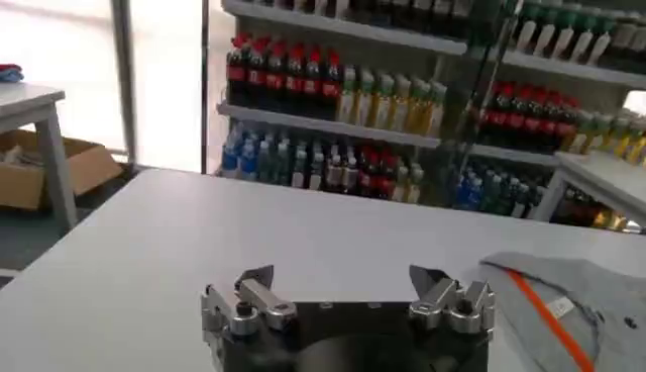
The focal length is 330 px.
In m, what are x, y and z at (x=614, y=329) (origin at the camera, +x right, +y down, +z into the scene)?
(0.324, 0.155, 0.370)

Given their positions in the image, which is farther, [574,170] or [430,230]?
[574,170]

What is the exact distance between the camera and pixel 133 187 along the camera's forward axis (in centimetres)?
51.2

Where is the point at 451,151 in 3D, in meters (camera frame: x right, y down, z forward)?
(0.491, -0.150, 1.279)

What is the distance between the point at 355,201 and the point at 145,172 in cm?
36.3

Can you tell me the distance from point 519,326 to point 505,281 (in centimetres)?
7.6

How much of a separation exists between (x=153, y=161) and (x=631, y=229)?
2.57m

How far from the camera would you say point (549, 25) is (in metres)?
1.22

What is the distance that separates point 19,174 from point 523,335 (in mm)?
2026

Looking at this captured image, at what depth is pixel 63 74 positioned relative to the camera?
6.092 feet

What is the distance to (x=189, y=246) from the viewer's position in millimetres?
411

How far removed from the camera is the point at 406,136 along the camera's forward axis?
132.2cm

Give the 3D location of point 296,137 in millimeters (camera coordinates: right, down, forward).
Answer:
(-127, -238, 1525)

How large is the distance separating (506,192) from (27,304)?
1575mm

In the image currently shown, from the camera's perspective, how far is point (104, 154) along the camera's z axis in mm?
1802

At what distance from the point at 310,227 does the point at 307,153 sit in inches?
38.62

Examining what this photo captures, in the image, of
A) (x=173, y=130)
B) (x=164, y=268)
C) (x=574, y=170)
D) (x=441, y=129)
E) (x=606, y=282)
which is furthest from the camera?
(x=173, y=130)

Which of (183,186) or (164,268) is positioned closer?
(164,268)

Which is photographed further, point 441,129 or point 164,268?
point 441,129

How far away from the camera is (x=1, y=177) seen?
5.035ft

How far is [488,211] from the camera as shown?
1.49 m

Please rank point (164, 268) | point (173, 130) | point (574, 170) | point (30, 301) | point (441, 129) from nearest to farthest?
1. point (30, 301)
2. point (164, 268)
3. point (574, 170)
4. point (441, 129)
5. point (173, 130)

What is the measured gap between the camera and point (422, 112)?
1.32 meters
